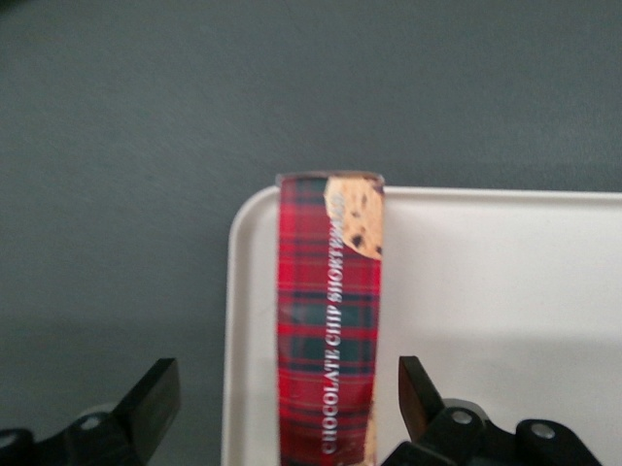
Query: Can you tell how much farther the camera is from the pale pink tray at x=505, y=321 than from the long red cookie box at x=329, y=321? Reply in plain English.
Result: Along the depth axis, the pale pink tray at x=505, y=321 lies beyond the long red cookie box at x=329, y=321 by 87 millimeters.
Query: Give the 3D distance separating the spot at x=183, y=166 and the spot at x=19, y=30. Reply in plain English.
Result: distance from the spot at x=183, y=166 to the spot at x=19, y=30 is roughly 137 millimeters
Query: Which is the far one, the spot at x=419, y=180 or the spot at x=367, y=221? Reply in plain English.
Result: When the spot at x=419, y=180 and the spot at x=367, y=221 are compared by camera distance, the farther is the spot at x=419, y=180.
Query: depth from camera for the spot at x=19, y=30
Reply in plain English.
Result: Along the camera's viewing axis, the spot at x=19, y=30 is 238 millimeters out.
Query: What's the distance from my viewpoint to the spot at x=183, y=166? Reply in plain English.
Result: The camera's distance to the spot at x=183, y=166 comes out to 230 millimeters.
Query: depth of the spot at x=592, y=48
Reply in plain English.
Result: The distance from the camera to the spot at x=592, y=48 is 217 millimeters.
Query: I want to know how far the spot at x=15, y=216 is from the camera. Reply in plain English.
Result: The scene depth at the spot at x=15, y=216 is 236 millimeters.
